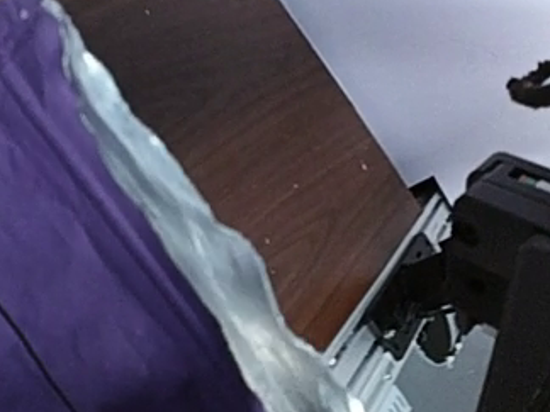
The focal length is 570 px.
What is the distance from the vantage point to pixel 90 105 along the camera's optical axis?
0.09m

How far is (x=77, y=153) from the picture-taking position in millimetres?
92

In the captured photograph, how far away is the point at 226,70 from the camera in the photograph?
0.62 m

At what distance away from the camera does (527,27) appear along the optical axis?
2.197ft

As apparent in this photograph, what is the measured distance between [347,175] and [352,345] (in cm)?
21.6

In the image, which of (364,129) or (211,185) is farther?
(364,129)

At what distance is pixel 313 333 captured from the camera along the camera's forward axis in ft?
1.80

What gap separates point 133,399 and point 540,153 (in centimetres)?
75.6

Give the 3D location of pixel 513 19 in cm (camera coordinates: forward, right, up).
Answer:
(67.4, 31.1, 24.1)

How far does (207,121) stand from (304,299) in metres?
0.20

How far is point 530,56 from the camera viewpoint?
68.3cm

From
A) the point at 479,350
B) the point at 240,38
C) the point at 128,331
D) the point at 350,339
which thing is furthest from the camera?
the point at 479,350

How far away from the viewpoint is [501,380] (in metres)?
0.10

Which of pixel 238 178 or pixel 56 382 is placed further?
pixel 238 178

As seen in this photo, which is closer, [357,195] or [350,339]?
[350,339]

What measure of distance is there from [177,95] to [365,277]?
11.35 inches

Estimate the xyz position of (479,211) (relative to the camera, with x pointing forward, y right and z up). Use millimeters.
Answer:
(134, 50, -1)

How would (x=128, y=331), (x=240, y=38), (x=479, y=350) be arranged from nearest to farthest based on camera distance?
(x=128, y=331), (x=240, y=38), (x=479, y=350)

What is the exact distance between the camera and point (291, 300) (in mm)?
544

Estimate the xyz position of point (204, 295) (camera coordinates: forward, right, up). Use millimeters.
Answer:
(89, -11, -14)

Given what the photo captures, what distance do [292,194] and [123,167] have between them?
0.52 meters

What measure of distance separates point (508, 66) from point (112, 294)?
727 mm

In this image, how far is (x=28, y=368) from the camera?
0.10 m
